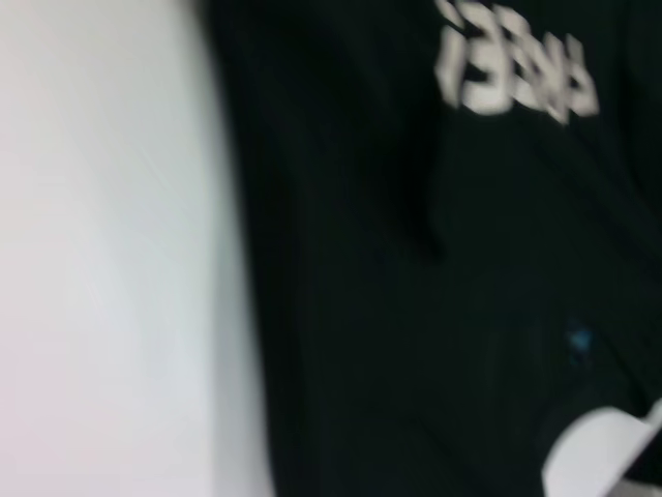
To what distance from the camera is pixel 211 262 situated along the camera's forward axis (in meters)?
0.211

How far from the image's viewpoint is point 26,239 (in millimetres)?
173

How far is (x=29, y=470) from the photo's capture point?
0.167 m

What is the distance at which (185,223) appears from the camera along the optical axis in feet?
0.677

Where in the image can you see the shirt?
[414, 259]

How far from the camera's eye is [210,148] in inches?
8.43

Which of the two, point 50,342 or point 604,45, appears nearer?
point 50,342

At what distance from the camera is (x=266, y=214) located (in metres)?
0.228

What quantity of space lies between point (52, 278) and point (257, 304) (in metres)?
0.070

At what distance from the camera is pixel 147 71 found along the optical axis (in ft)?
0.663

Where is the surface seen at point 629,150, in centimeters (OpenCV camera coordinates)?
(22.3, -7.4, 46.6)

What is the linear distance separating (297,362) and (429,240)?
0.314 feet

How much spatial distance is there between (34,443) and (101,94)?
10.1 centimetres

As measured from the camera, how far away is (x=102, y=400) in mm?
183

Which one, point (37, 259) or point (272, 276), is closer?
point (37, 259)

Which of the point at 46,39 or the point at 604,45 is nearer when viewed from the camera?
the point at 46,39

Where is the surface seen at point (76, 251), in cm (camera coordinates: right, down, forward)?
(-7.1, 0.0, 18.2)

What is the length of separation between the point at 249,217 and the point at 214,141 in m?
0.029
